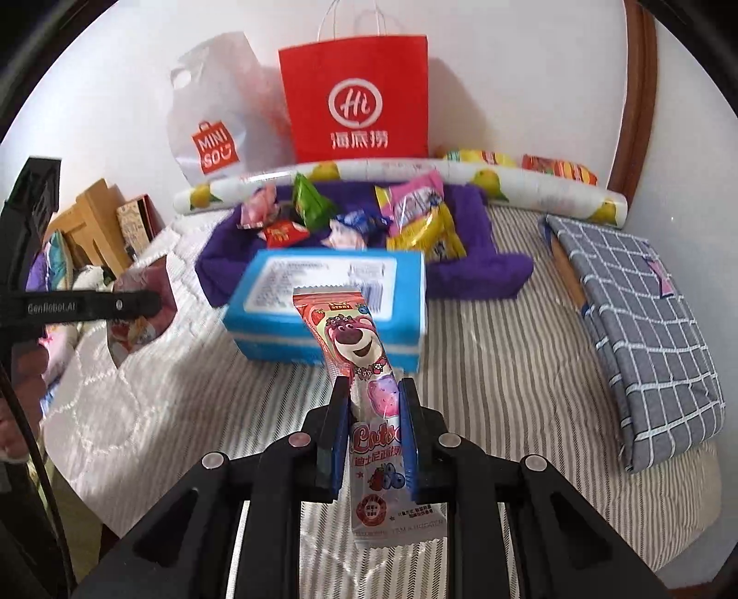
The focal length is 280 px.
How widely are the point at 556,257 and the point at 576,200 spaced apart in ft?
0.538

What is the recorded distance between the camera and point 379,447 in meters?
0.100

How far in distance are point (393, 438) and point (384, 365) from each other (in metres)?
0.030

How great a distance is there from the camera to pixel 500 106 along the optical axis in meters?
0.403

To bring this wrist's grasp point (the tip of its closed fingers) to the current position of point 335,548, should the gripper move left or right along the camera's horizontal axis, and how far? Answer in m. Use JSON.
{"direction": "left", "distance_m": 0.027}

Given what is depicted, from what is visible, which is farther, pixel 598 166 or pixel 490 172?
pixel 598 166

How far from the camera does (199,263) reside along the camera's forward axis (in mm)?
279

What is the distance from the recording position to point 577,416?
0.182 metres

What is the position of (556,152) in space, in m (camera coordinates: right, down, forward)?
(0.388, -0.344, 0.444)

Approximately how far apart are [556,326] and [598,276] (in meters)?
0.078

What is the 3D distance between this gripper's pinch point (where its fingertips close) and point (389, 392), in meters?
0.021

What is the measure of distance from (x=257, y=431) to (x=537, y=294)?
12.07 inches

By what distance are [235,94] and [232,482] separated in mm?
500

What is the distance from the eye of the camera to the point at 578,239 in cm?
28.2

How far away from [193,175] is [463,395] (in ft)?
1.908

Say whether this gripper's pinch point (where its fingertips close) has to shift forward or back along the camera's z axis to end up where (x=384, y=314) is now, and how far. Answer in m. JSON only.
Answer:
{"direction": "forward", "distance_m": 0.063}

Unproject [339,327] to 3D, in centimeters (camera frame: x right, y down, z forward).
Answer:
(-1.5, 0.6, 12.3)

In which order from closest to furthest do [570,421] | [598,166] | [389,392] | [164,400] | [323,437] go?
[323,437] → [389,392] → [570,421] → [164,400] → [598,166]

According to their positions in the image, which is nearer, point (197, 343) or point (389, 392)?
point (389, 392)

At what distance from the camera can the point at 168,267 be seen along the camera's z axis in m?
0.353

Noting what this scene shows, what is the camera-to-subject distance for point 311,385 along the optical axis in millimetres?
222

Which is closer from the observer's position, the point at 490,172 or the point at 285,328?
the point at 285,328

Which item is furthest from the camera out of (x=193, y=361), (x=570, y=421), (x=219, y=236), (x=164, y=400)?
(x=219, y=236)

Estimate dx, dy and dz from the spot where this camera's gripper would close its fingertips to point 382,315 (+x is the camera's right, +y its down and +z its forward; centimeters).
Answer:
(0.4, -3.5, 6.2)

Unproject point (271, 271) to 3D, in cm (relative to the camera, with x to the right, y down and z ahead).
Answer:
(-8.7, -3.5, 22.7)

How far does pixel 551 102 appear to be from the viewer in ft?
1.203

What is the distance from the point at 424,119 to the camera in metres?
0.359
